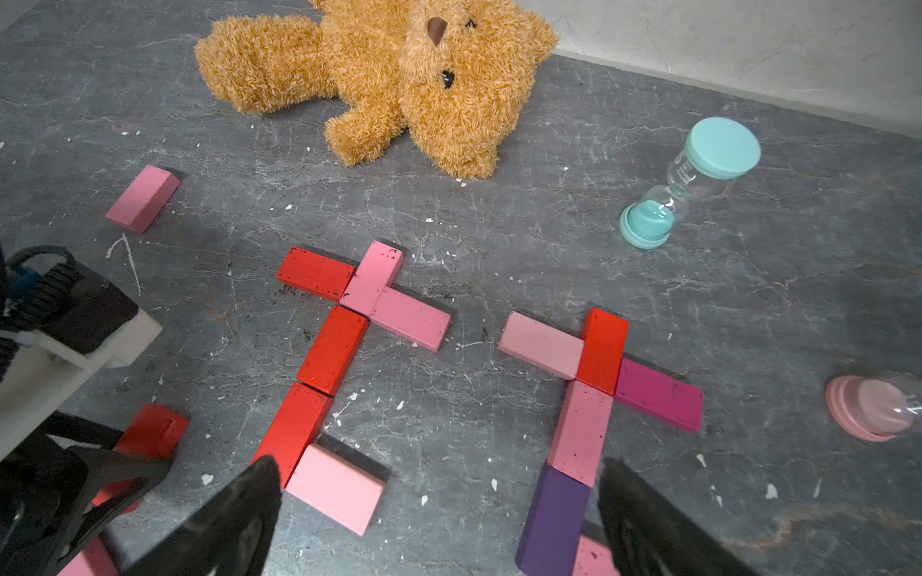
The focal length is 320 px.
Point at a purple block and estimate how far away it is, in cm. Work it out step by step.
Location: (545, 557)
Endpoints: (527, 517), (581, 532)
Size in the image = sqrt((581 - 527)^2 + (532 - 517)^2) = 56 px
Real size ≈ 3.4 cm
Depth = focal length * real size / size in the image = 320 * 3.4 / 56 = 19.4 cm
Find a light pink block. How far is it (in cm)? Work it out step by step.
Location: (331, 485)
Endpoints: (297, 466), (374, 510)
Size in the image = sqrt((374 - 297)^2 + (510 - 466)^2) = 89 px
Real size ≈ 6.0 cm
Depth = focal length * real size / size in the image = 320 * 6.0 / 89 = 21.6 cm
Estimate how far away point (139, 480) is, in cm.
21.5
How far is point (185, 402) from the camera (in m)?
0.249
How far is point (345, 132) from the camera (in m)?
0.301
